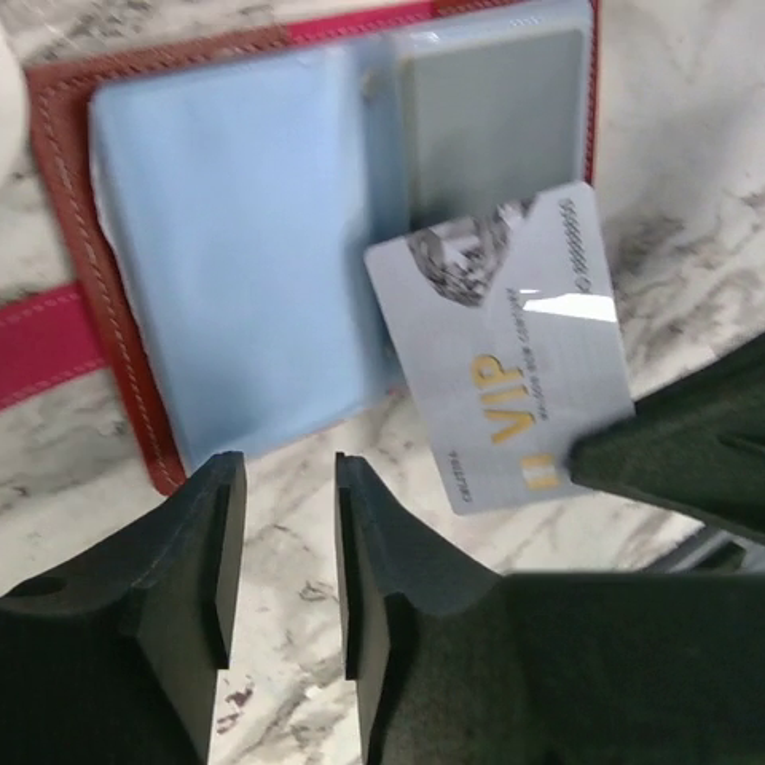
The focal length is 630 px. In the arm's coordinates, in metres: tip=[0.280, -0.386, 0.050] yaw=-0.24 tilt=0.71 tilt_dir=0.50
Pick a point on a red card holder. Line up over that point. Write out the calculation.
Red card holder: pixel (45, 341)
Where the gripper would land: (250, 434)
Offset right in the image ≈ -0.045 m
Offset up in the image ≈ 0.032 m
Image right, in the arm's axes = (cos(yaw), sin(yaw)) = (cos(-0.24), sin(-0.24)) = (0.971, -0.238)
Image up, in the arm's axes = (-sin(yaw), cos(yaw)) = (0.238, 0.971)
Move = offset right · image right + offset up · image up = -0.045 · (0.971, -0.238) + 0.032 · (0.238, 0.971) = (-0.036, 0.042) m
Goal = tip + move = (0.280, -0.386) + (-0.036, 0.042) = (0.244, -0.344) m
Distance to move = √((-0.036)² + 0.042²) = 0.055 m
Lined up before moving (within 0.02 m)? 0.055 ≥ 0.02, so no
